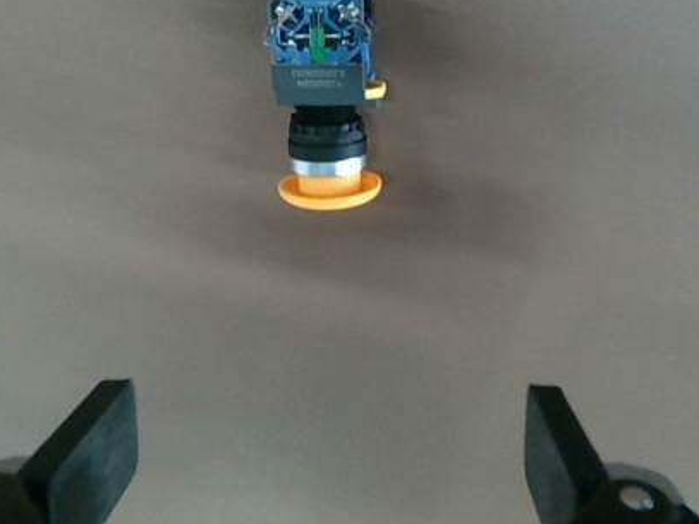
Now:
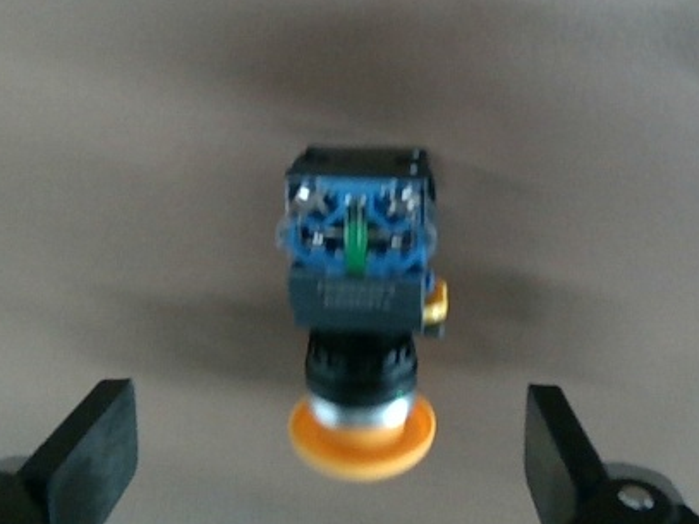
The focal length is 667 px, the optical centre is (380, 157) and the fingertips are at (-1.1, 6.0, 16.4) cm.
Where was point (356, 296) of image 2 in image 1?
[319, 77]
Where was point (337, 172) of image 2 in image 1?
out of view
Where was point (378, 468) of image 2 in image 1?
[338, 205]
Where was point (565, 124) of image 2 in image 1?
out of view
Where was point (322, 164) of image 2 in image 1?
out of view
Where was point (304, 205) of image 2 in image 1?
[281, 17]
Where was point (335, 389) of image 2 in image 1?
[307, 149]
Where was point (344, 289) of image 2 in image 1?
[310, 73]
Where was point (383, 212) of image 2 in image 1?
[335, 19]
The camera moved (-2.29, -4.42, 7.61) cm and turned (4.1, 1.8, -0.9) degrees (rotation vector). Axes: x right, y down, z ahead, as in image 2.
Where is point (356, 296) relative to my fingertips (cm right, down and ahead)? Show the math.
Match in image 1: (319, 77)
Lens distortion: small
Without the rotation = (319, 77) rotated by (-4.1, -1.8, 0.9) degrees = (299, 124)
Shift in y = 124 - 296 = -172 px
Pixels from centre = 124 - 157 = -33 px
Depth = (focal length * move down - pixels from centre * move ahead) / shift = (667 * (-4.42) - (-33) * 7.61) / (-172) = (-2948.14 - (-251.13)) / (-172) = -2697.01 / (-172) = 15.7 cm
Right of the camera = (x - centre x) * depth / focal length = (356 - 380) * 15.7 / 667 = -0.6 cm
Down from the camera = (y - centre y) * depth / focal length = (296 - 157) * 15.7 / 667 = 3.3 cm
Offset = (right, down, depth) - fingertips = (-0.6, 3.3, 15.7) - (-1.1, 6.0, 16.4) = (0.5, -2.7, -0.7) cm
Would closing now pinch that exact spot? no
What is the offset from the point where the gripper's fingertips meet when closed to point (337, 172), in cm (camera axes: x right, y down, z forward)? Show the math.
Match in image 1: out of view, so can't triangulate
Estimated depth: about 15.7 cm
Right of the camera = (x - centre x) * depth / focal length = (337 - 380) * 15.7 / 667 = -1.0 cm
Down from the camera = (y - centre y) * depth / focal length = (172 - 157) * 15.7 / 667 = 0.4 cm
Offset = (right, down, depth) - fingertips = (-1.0, 0.4, 15.7) - (-1.1, 6.0, 16.4) = (0.1, -5.6, -0.7) cm
Would closing now pinch that exact spot? no
